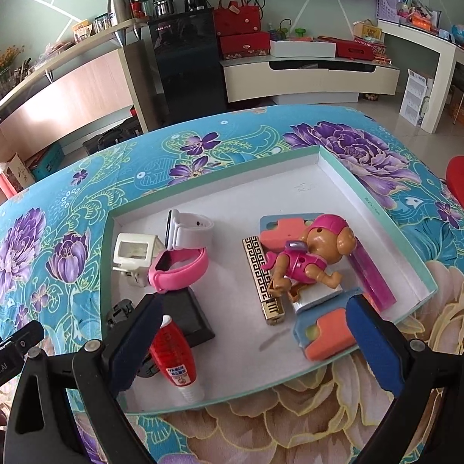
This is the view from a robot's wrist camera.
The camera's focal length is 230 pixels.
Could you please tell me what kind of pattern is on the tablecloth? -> Large flowers
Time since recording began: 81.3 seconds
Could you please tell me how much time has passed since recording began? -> 81.3 seconds have passed since recording began.
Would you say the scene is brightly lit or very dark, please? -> Brightly lit
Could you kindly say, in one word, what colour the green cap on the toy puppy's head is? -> Pink
For this image, determine the depth of the shallow teal-rimmed tray at column 376, row 209. Give it in centimeters. -> About 22.4 cm.
between the black cabinet at column 186, row 63 and the object at column 191, row 229 which is further from camera -> The black cabinet lies farther out.
